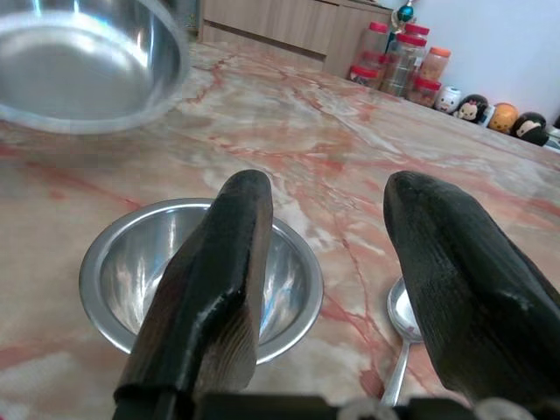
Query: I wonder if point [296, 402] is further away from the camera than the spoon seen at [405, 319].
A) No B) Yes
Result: A
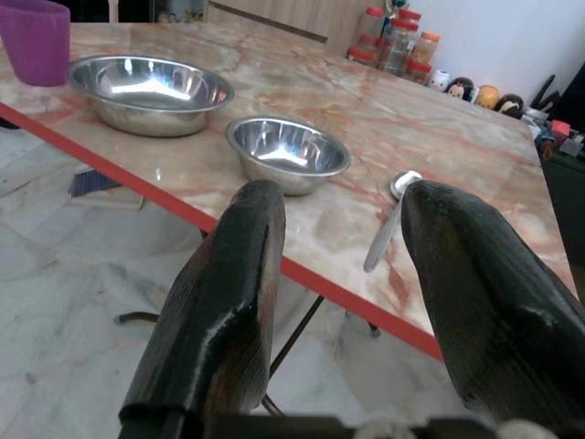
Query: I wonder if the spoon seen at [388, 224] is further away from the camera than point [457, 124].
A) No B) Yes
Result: A
